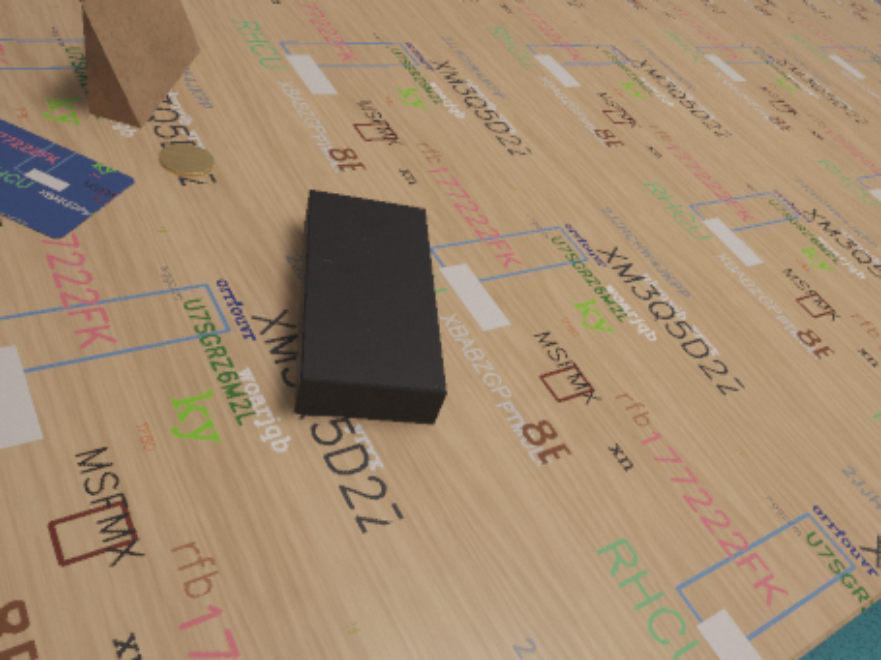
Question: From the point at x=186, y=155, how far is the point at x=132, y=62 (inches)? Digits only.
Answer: 2

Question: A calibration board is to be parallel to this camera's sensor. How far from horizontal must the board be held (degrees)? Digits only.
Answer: 47

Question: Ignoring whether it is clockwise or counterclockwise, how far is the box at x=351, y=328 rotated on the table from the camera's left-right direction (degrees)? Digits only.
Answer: 85

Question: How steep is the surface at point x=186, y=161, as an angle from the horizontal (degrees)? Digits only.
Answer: 0

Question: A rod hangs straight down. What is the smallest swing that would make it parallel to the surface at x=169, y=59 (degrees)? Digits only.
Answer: 24

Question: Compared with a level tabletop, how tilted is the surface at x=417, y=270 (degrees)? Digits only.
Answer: 0

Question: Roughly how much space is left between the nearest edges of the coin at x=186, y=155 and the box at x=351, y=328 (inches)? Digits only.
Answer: 2

